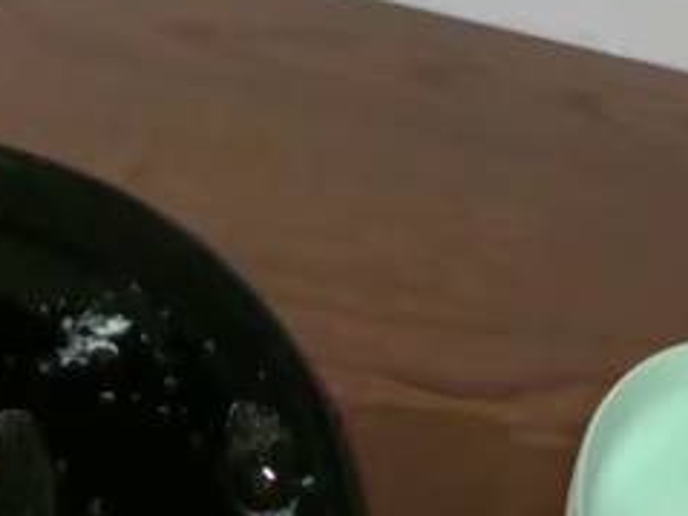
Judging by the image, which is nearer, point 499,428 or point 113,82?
point 499,428

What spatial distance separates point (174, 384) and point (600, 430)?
13.7 centimetres

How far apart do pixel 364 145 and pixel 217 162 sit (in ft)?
0.242

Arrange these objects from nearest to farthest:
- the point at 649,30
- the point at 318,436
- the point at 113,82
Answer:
the point at 318,436 → the point at 113,82 → the point at 649,30

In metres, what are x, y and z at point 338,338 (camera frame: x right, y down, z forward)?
(-0.001, 0.029, 0.357)

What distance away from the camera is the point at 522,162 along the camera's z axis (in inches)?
18.69

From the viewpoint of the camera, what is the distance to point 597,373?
360 millimetres

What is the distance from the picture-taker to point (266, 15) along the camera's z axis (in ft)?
1.833

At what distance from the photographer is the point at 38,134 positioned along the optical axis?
0.431 meters

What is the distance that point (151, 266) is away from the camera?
1.165 feet

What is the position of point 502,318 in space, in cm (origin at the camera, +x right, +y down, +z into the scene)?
(6.5, 2.4, 37.9)

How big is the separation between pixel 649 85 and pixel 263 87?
251mm

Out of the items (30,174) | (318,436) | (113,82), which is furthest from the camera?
(113,82)

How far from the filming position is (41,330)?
0.332m

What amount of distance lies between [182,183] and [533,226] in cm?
15.8

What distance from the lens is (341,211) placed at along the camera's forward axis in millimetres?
418

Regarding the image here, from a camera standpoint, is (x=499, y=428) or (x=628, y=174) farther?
(x=628, y=174)

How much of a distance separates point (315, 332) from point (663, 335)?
0.146 metres

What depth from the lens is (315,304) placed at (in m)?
0.371

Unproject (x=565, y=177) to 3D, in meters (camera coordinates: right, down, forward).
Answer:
(0.114, -0.041, 0.471)

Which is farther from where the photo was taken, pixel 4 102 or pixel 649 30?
pixel 649 30

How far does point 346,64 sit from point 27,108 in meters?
0.170

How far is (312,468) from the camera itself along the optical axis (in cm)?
29.2
